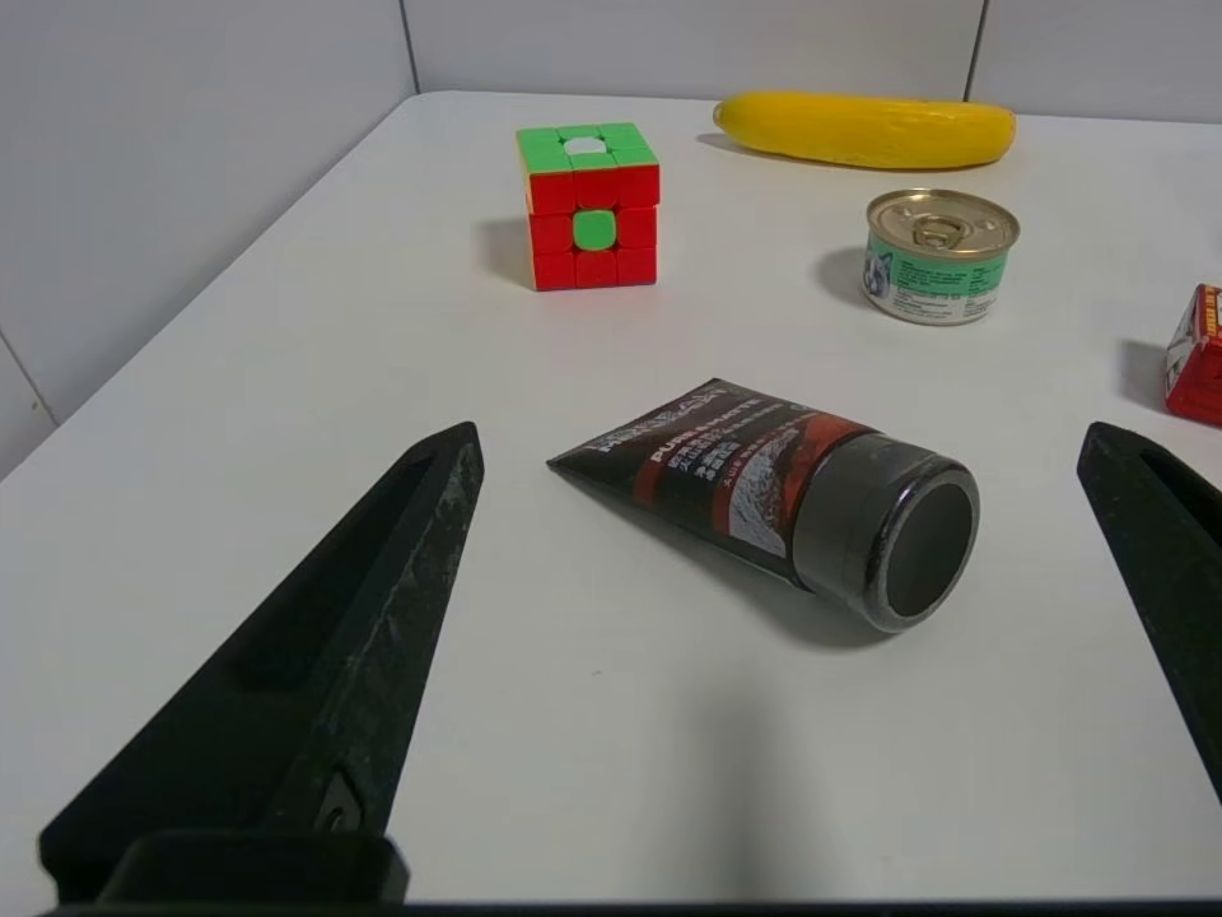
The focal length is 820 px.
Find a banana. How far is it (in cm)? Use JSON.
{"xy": [870, 131], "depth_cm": 48.3}
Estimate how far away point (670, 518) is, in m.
0.248
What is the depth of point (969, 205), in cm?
36.5
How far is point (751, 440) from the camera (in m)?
0.237
